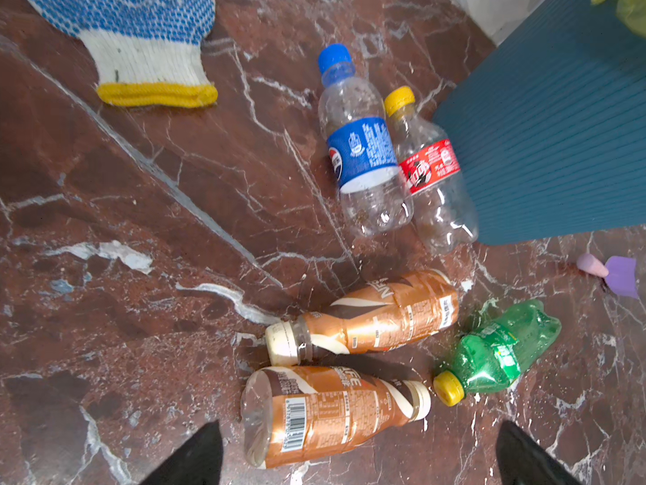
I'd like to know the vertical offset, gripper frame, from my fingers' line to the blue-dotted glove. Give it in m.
Up 0.130 metres.
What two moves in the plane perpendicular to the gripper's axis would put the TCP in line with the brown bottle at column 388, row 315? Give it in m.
Right 0.027 metres; down 0.052 metres.
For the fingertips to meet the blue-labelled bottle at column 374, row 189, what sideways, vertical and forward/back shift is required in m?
Right 0.016 metres; up 0.030 metres; forward 0.191 metres.
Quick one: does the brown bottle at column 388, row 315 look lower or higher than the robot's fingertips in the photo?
Higher.
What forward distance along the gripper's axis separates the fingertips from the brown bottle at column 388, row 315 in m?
0.138 metres.
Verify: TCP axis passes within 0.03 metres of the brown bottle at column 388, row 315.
No.
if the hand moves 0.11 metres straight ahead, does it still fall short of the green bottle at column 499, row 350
Yes.
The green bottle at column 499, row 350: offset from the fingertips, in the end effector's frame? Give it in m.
Right 0.149 metres; down 0.123 metres; forward 0.180 metres.
